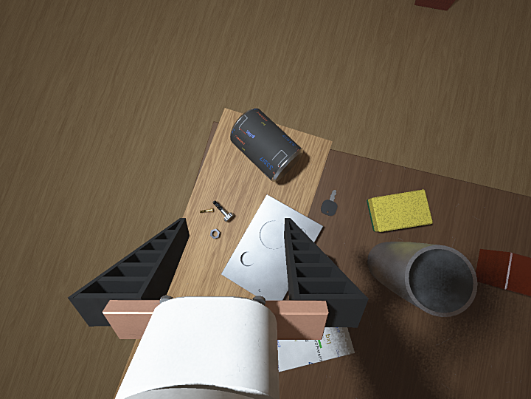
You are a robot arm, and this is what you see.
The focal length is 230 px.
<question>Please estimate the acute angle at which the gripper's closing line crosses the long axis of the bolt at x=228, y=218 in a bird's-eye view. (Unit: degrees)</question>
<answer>about 46 deg</answer>
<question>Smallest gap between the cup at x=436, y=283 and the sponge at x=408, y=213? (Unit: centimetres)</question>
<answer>about 2cm</answer>
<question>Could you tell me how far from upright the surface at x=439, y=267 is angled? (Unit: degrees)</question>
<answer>about 1 deg</answer>
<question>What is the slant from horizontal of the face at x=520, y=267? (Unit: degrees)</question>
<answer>about 0 deg</answer>
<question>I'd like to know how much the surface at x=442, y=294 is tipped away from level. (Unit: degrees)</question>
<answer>about 89 deg</answer>
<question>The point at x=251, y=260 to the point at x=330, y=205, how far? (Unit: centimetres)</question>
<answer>about 17cm</answer>
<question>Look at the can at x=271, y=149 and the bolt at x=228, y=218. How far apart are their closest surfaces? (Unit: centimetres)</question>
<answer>about 9cm</answer>
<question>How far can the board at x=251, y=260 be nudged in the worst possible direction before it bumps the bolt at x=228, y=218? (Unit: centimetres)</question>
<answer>about 3cm</answer>
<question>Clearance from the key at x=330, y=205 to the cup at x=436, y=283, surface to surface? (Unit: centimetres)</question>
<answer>about 9cm</answer>
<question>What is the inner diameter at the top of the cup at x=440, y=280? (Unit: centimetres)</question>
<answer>about 7cm</answer>
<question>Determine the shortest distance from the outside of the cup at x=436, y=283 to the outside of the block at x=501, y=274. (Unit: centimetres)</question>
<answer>about 10cm</answer>
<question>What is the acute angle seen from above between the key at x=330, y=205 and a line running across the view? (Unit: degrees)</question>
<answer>about 69 deg</answer>
